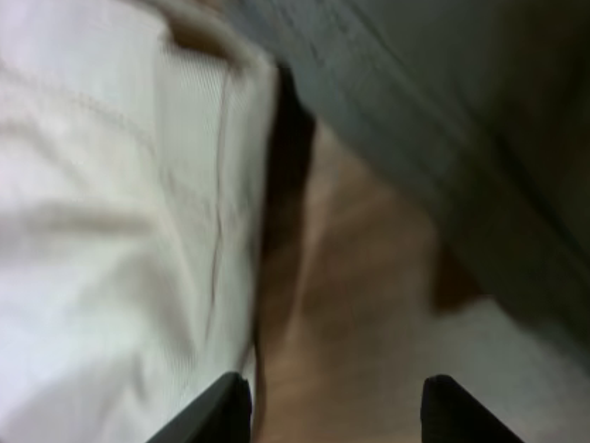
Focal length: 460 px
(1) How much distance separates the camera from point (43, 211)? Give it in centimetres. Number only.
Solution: 14.4
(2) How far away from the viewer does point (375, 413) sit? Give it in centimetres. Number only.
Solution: 12.6
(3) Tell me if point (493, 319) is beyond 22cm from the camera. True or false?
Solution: False
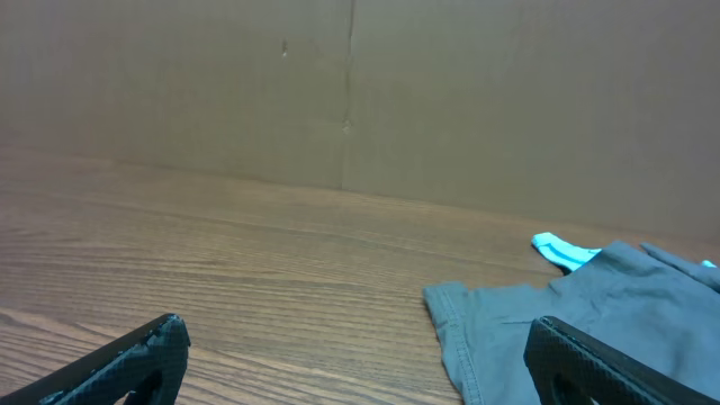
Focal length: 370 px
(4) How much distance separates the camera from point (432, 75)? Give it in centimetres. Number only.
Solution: 54.3
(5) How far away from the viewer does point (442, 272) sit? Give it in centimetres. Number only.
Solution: 44.4
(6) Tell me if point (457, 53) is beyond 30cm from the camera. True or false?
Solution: True
